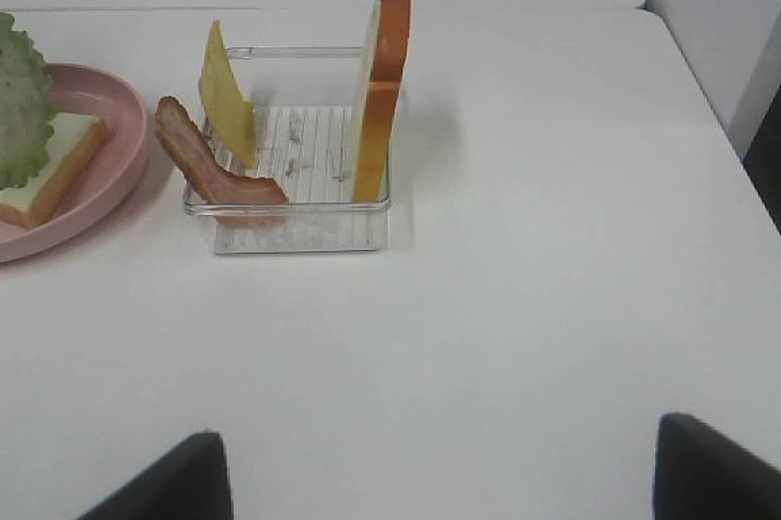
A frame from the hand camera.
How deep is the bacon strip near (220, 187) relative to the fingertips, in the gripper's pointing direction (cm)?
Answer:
34.4
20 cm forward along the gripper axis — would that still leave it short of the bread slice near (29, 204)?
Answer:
Yes
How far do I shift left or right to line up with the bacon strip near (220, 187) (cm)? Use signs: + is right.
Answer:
-13.2
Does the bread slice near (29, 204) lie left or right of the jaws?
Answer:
left
